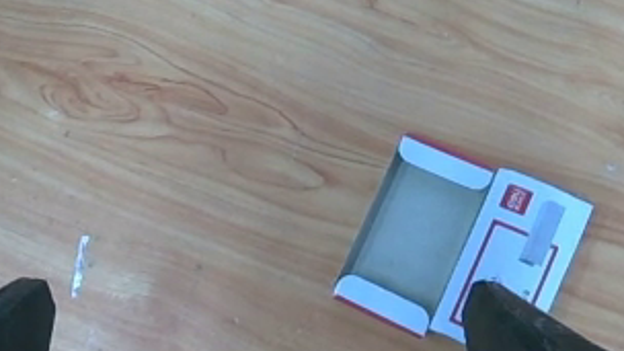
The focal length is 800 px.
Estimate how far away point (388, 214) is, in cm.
31.9
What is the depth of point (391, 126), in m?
0.328
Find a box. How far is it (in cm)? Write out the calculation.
Position in the image: (452, 222)
Opposite edges: (370, 211), (556, 292)
Span in the image = sqrt((556 - 370)**2 + (292 - 211)**2) = 203 px
Real span ~ 7.7 cm
Distance = focal length * real span / span in the image = 800 * 7.7 / 203 = 30.3 cm
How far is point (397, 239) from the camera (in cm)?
31.6
